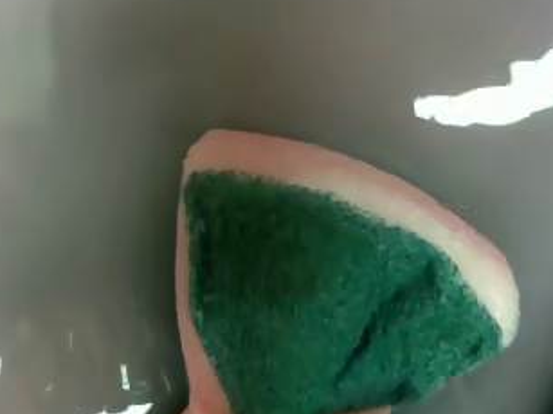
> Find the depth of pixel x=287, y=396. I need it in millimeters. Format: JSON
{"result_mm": 84}
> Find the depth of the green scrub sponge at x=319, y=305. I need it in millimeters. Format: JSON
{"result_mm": 87}
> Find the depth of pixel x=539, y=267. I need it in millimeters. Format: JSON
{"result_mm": 102}
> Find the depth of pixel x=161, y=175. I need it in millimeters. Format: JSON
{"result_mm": 106}
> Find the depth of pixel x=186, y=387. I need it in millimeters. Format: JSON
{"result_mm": 112}
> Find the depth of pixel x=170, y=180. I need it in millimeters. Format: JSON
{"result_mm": 106}
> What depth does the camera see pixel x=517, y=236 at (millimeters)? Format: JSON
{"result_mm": 102}
